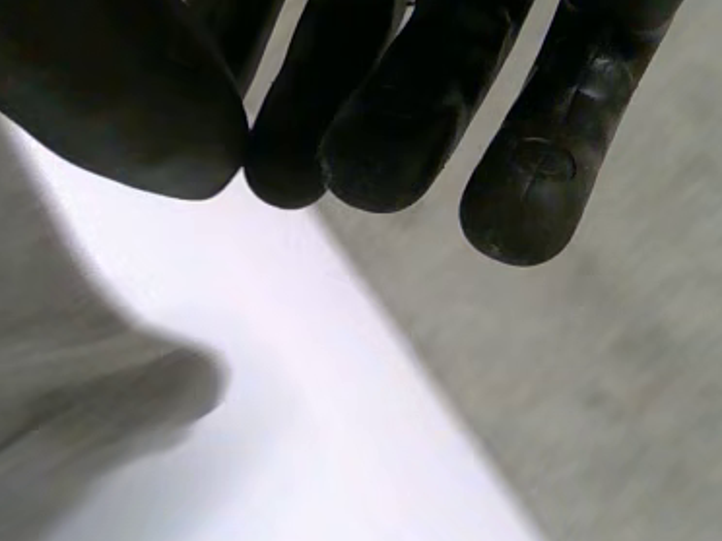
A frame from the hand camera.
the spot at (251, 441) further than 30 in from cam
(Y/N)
N
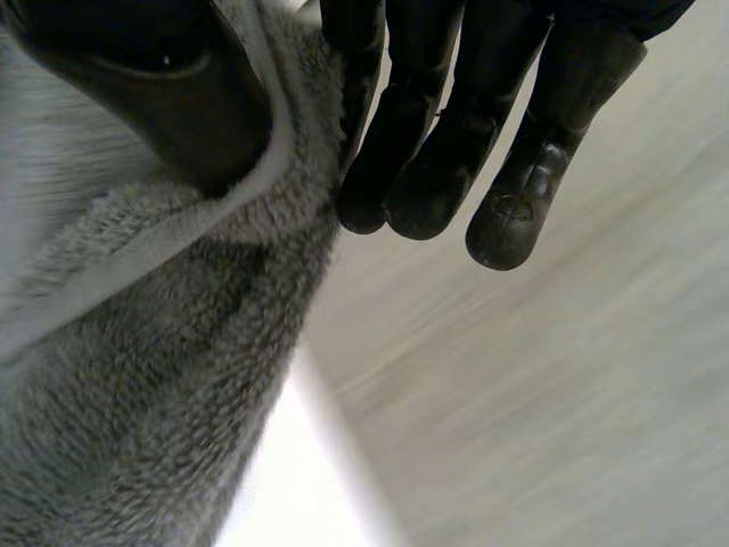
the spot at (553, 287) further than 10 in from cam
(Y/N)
Y
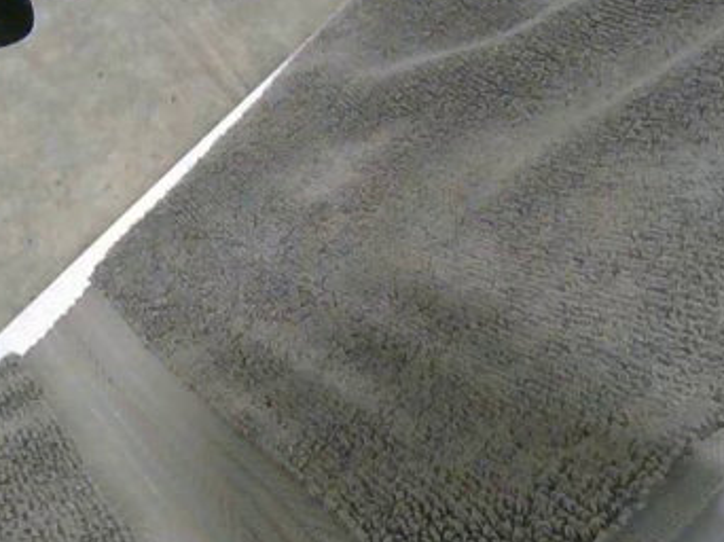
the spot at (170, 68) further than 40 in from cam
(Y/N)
N
